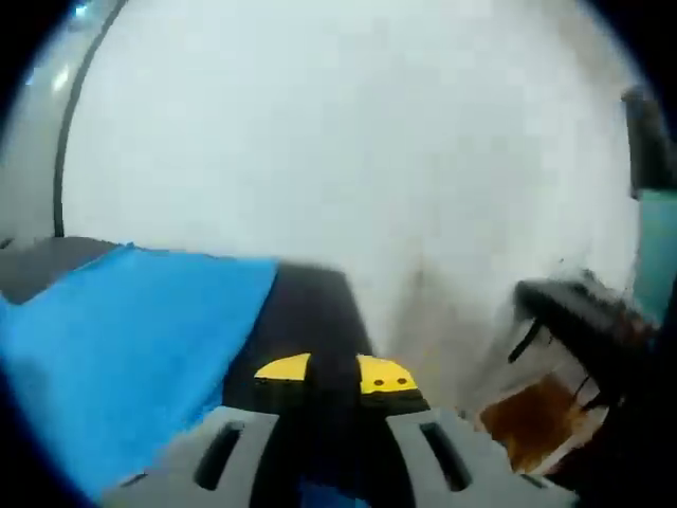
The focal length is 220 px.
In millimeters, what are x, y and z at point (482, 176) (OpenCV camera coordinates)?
(415, -219, 511)

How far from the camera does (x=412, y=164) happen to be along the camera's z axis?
0.497 m

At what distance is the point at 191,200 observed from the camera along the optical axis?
0.476 m

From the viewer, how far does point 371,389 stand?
0.247 feet

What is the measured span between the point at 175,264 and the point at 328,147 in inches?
17.21

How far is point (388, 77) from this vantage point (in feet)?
1.386

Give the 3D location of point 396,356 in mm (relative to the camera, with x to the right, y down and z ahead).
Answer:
(195, 339, 666)

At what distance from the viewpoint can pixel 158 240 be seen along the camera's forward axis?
492 mm

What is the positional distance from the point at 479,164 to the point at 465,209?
139 mm

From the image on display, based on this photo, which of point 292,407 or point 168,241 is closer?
point 292,407

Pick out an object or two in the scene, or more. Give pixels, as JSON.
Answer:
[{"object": "cloth", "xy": [116, 339]}]

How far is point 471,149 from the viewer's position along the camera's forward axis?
19.18 inches

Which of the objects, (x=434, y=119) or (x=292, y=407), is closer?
(x=292, y=407)

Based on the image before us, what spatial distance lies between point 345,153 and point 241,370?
1.536 ft

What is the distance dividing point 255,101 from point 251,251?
0.376 m

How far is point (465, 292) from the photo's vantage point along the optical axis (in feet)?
2.031

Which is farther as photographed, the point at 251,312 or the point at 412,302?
the point at 412,302

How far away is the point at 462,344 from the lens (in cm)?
68.7
